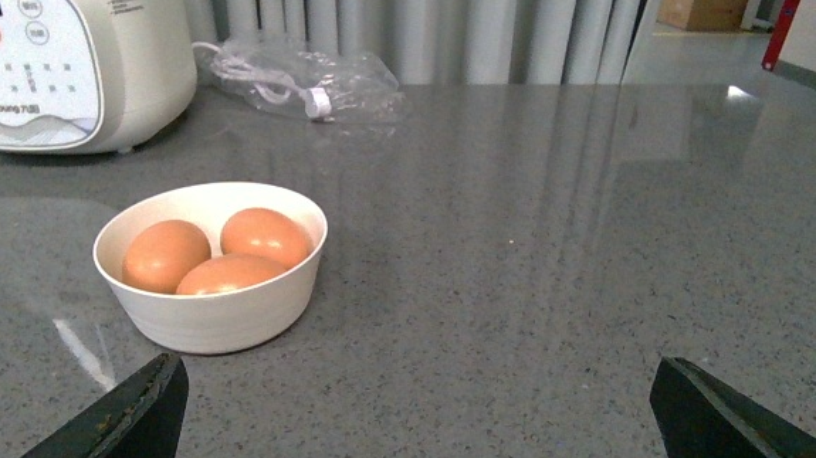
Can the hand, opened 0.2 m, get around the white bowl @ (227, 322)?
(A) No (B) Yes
(B) Yes
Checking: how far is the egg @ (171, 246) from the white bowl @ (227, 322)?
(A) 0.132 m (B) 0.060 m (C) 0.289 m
(B) 0.060 m
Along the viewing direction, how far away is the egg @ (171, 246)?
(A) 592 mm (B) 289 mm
(B) 289 mm
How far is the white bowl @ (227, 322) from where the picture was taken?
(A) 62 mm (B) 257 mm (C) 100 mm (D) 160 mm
(B) 257 mm
